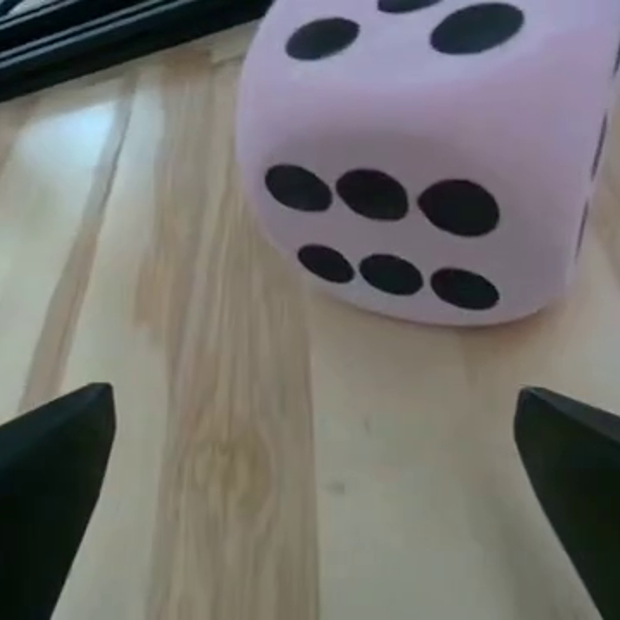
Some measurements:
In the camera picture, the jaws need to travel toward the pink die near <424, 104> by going up.
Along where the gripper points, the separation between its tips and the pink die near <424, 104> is 1.5 centimeters.
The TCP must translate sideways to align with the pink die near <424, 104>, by 1.9 centimeters right.
